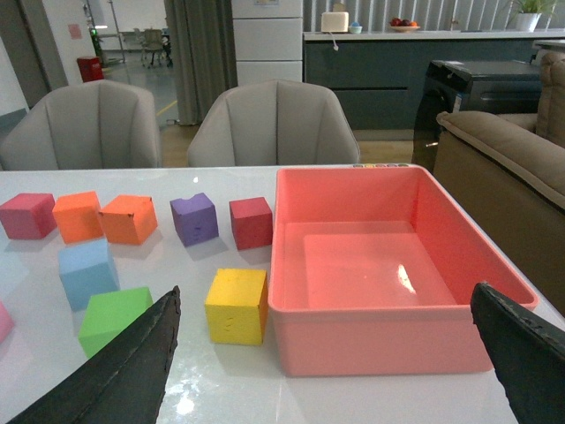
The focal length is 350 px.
the red bin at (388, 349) left-right offset relative to the gripper	right by 9.4 cm
the red bin camera depth	34.0 cm
the red bin above/below tool axis (wrist cam)	down by 21.3 cm
